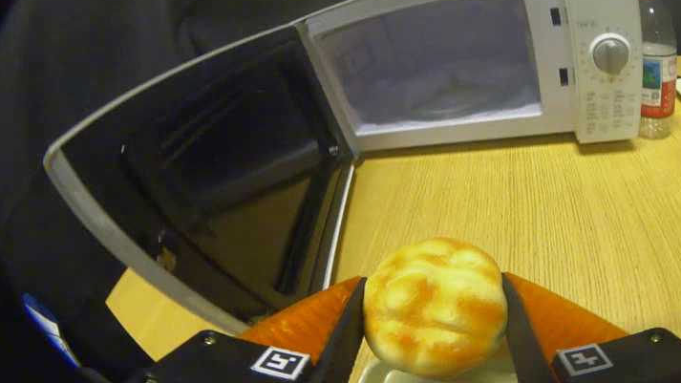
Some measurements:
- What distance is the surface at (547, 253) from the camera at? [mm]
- 219 millimetres
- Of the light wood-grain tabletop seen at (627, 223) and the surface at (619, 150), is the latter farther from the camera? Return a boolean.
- True
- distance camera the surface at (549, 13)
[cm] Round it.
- 19 centimetres
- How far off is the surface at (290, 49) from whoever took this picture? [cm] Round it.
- 32 centimetres
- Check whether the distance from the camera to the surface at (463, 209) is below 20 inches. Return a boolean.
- True
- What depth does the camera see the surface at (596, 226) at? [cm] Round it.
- 21 centimetres
